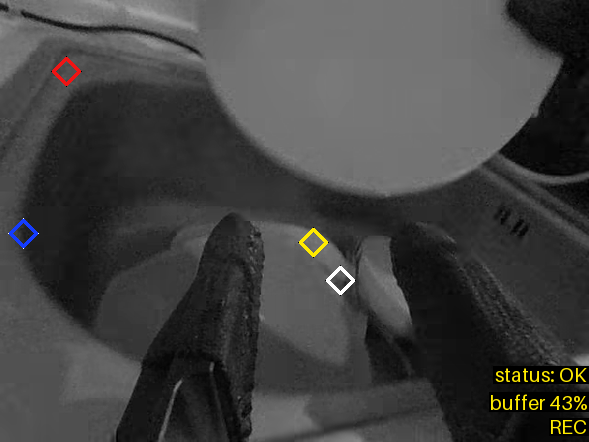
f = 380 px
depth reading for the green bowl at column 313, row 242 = 20.1 inches.
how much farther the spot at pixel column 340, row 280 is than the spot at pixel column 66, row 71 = 6.7 inches.
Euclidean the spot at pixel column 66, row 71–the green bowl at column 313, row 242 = 13.1 inches.
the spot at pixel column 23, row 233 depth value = 6.4 inches.
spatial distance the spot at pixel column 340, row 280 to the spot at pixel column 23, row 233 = 14.3 inches.
